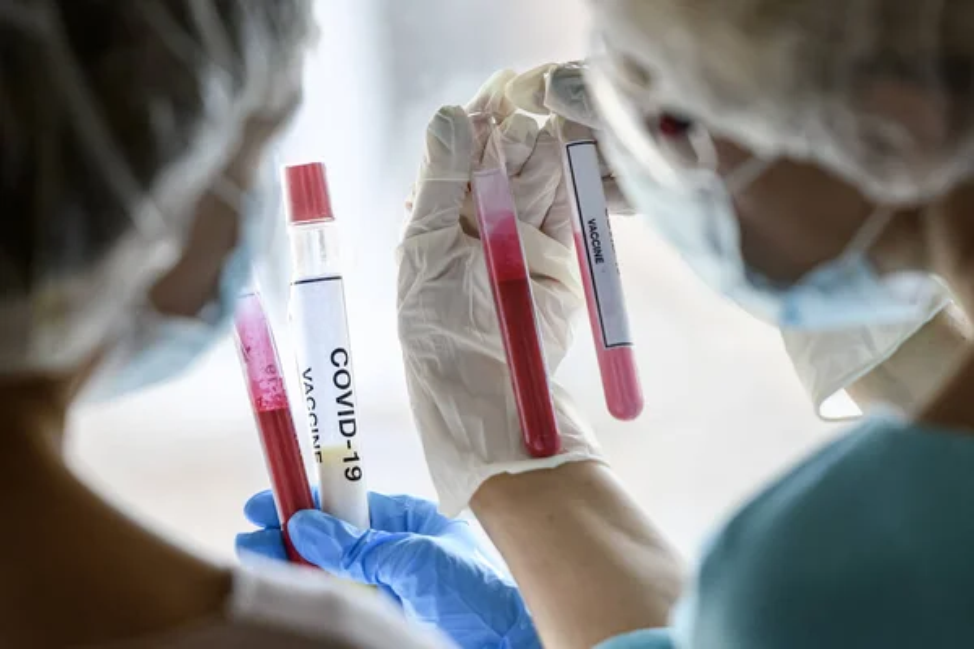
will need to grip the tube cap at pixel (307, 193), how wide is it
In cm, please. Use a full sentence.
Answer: A grasp on the tube cap at pixel (307, 193) requires a jaw opening of about 1.4 centimetres.
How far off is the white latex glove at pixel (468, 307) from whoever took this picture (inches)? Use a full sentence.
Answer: Relative to the camera, the white latex glove at pixel (468, 307) sits at a depth of 25.5 inches.
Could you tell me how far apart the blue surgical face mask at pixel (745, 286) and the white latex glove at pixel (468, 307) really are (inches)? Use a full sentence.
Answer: The direct distance between the blue surgical face mask at pixel (745, 286) and the white latex glove at pixel (468, 307) works out to 6.2 inches.
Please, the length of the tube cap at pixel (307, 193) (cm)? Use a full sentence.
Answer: The maximum extent of the tube cap at pixel (307, 193) is roughly 2.1 centimetres.
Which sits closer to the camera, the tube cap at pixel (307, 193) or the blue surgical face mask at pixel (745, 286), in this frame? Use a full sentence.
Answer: Of the tube cap at pixel (307, 193) and the blue surgical face mask at pixel (745, 286), the camera is closer to the blue surgical face mask.
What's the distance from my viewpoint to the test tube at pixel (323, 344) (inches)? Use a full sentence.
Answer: The test tube at pixel (323, 344) has a depth from the camera of 24.0 inches.
